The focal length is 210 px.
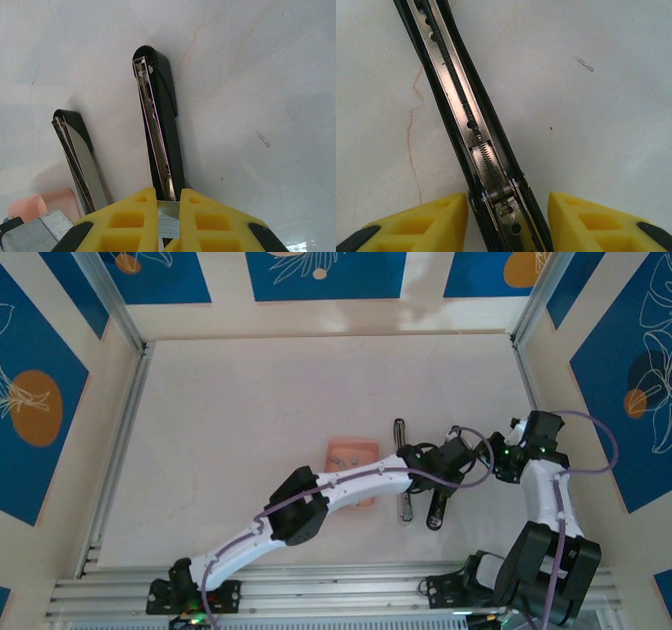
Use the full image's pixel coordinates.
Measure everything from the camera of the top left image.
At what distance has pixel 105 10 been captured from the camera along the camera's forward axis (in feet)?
0.779

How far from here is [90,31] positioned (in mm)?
253

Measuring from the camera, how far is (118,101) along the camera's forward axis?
0.235 meters

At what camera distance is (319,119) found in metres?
0.136

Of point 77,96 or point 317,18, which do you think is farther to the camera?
point 77,96

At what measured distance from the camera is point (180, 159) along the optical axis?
0.187 meters

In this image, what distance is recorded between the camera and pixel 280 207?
152 mm

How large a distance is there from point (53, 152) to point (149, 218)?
1.000ft

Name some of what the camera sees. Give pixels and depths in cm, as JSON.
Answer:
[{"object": "stapler", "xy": [160, 127], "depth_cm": 17.2}]

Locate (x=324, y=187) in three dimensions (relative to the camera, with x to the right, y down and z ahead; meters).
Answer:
(0.106, 0.041, 0.137)

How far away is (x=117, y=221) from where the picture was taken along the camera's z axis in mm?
71

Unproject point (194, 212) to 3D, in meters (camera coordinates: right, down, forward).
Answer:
(0.009, 0.029, 0.070)

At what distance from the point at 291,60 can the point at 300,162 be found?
0.071 m

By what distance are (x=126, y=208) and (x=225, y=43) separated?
14.7cm

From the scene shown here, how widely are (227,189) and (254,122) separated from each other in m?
0.060

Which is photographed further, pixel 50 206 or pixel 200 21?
pixel 50 206

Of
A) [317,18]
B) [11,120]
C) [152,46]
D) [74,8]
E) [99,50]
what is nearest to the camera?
[317,18]

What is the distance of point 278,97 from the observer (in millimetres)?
148
